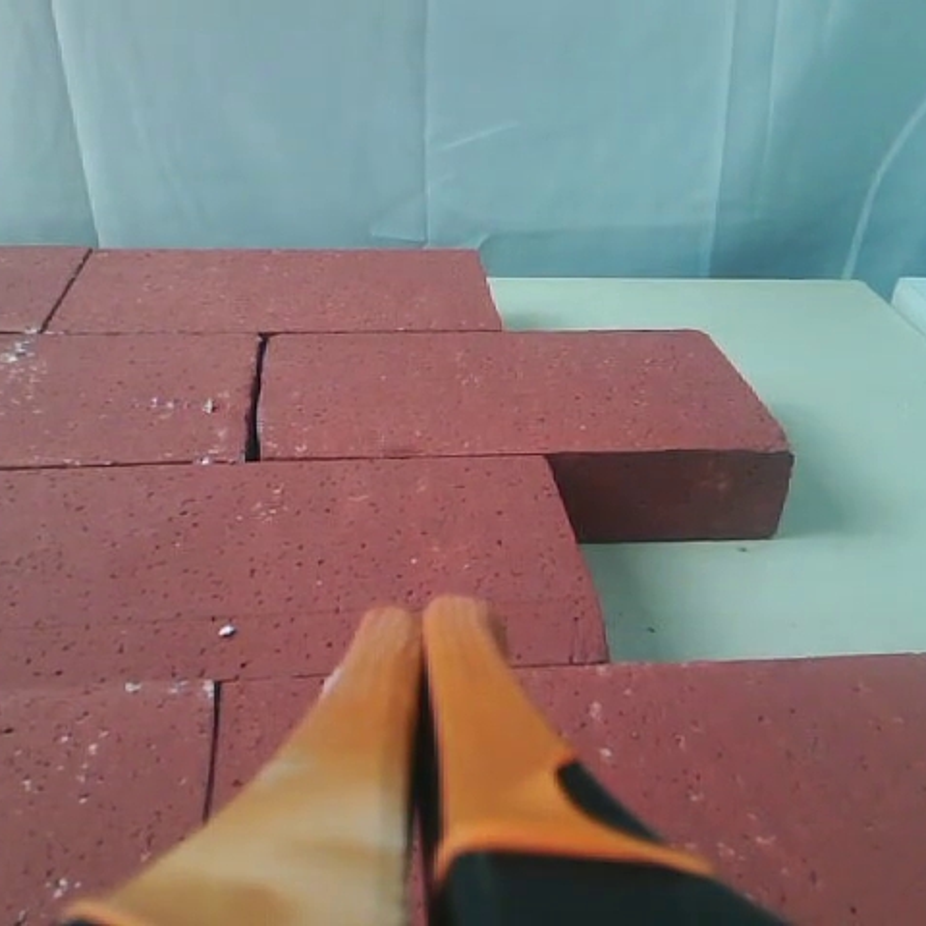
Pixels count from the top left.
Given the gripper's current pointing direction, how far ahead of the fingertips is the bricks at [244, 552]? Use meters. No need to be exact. 0.20 m
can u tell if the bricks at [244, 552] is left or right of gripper Left
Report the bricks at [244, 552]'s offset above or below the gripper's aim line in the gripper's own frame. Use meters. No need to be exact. Down: 0.09 m
